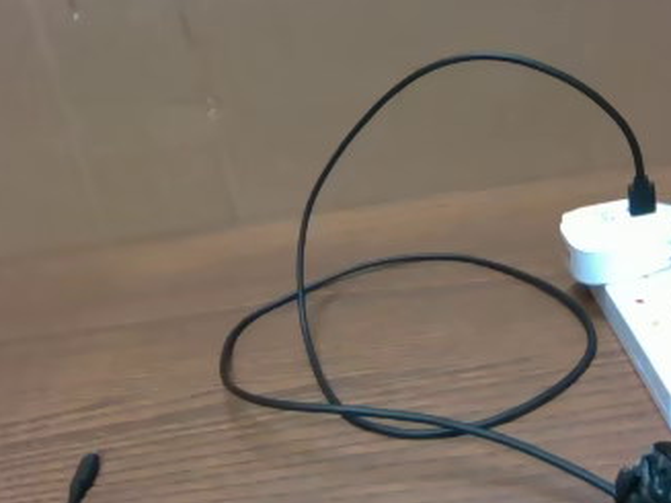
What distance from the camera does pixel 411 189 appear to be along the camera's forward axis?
63.2cm

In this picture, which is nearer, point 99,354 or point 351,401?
point 351,401

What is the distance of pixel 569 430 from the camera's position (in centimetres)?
34.4

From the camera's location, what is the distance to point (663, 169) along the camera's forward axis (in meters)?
0.581

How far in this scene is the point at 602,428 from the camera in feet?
1.115

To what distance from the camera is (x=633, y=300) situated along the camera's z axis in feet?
1.265

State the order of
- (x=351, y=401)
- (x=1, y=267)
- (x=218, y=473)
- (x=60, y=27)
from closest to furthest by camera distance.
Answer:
(x=218, y=473), (x=351, y=401), (x=60, y=27), (x=1, y=267)

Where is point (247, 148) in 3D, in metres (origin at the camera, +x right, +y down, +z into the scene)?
(-0.084, -0.098, 0.628)

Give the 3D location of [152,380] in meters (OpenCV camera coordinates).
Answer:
(-0.124, 0.088, 0.452)

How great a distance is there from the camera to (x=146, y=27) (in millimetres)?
587

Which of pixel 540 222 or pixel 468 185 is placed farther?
pixel 468 185

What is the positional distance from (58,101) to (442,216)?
377mm

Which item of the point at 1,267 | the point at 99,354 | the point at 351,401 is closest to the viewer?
the point at 351,401

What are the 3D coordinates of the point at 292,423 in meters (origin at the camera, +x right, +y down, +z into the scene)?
(-0.025, 0.099, 0.388)

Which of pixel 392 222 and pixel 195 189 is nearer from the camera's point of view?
pixel 392 222

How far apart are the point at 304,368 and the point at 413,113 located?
27.7 cm

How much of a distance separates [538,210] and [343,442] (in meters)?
0.289

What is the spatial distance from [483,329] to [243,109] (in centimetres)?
31.3

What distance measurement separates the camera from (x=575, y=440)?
1.104 feet

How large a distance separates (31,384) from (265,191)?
0.899 ft

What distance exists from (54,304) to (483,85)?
0.423 m

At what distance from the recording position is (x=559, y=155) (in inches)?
23.86

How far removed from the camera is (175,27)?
58.5cm
